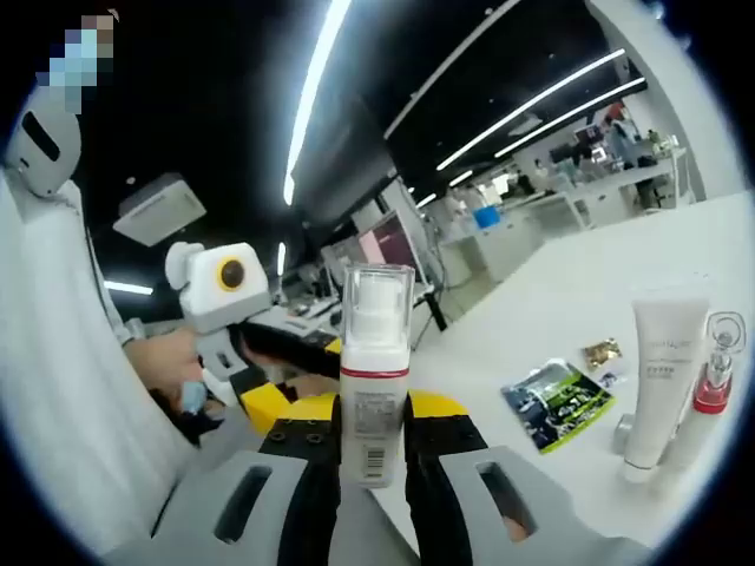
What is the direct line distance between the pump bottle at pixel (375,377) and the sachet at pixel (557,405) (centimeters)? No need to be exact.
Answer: 31 cm
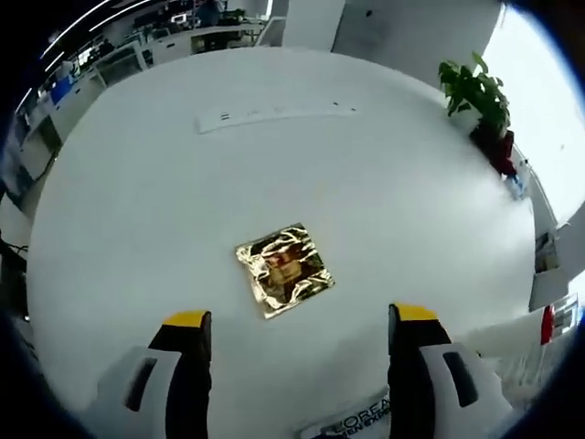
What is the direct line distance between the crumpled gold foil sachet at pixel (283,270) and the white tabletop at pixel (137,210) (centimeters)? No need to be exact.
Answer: 17 cm
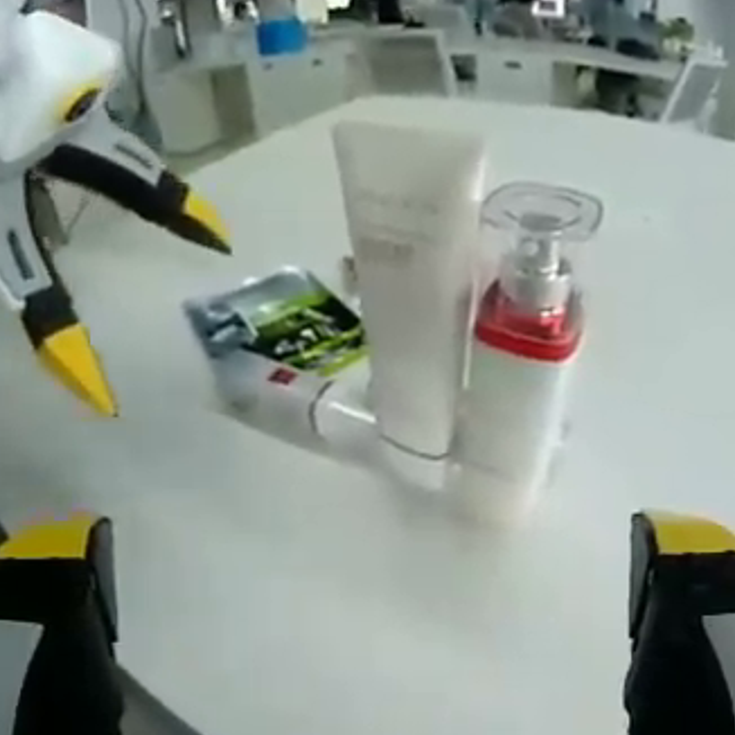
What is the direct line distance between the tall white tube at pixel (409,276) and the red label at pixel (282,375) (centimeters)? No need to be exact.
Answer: 14 cm
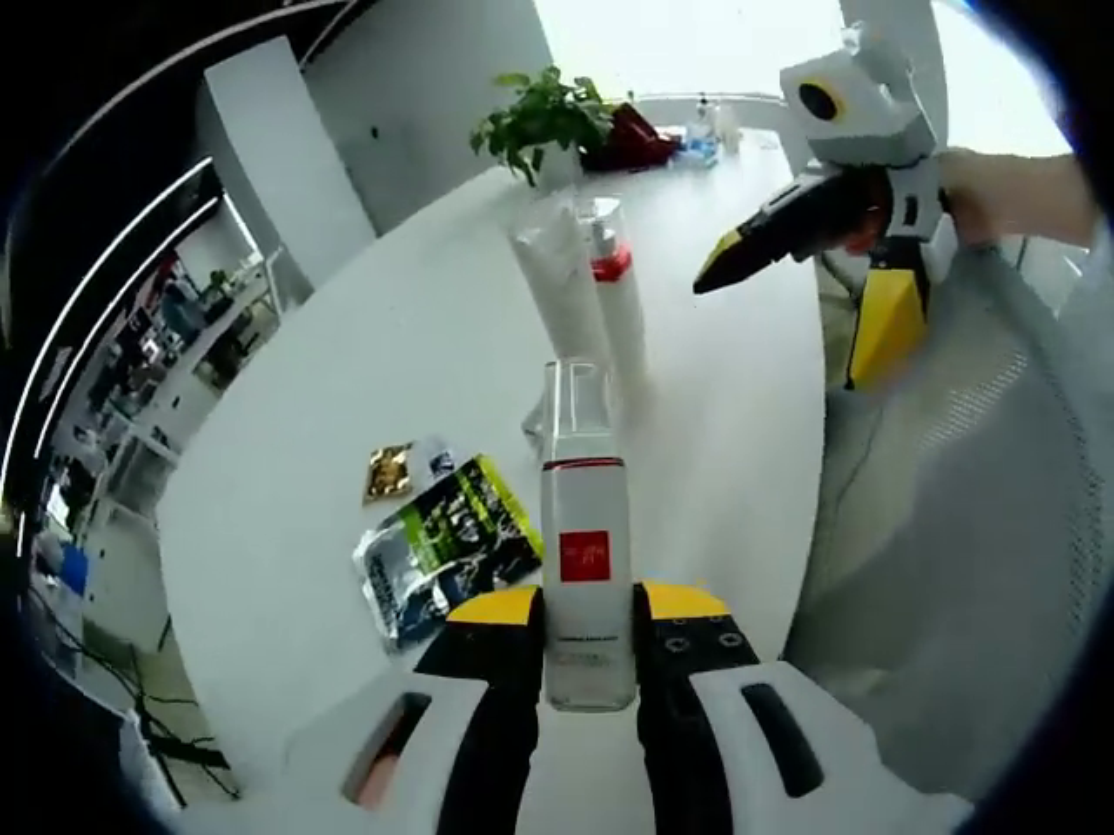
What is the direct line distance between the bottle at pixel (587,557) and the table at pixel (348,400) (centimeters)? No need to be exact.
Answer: 47 cm
